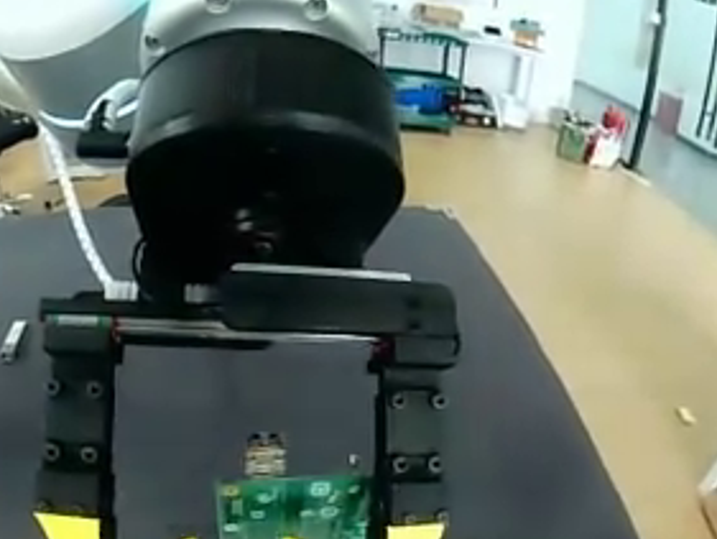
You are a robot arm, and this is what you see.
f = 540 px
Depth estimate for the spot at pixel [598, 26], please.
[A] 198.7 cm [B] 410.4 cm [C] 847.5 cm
[B]
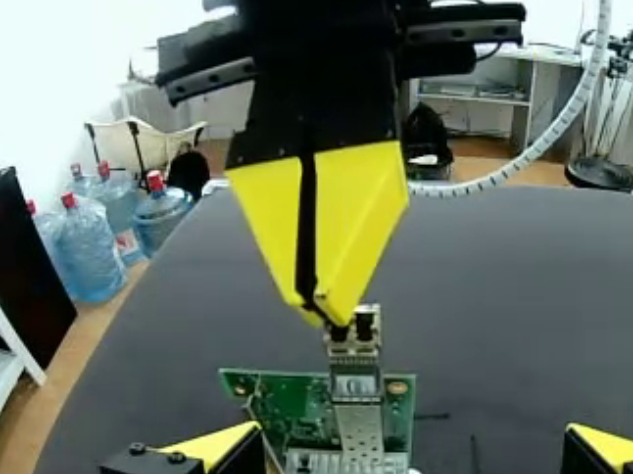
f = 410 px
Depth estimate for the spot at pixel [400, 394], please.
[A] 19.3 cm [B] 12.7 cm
[B]
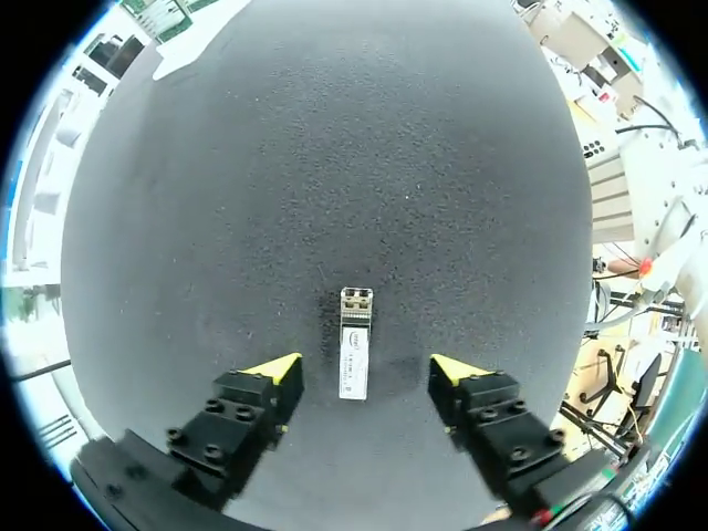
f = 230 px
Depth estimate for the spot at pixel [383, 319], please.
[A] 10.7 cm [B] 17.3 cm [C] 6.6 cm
[A]
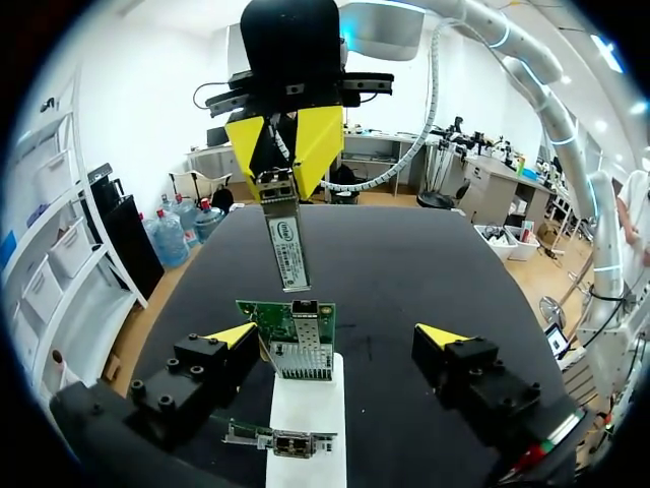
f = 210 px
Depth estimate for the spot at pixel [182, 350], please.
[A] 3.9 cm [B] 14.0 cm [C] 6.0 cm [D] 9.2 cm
[C]
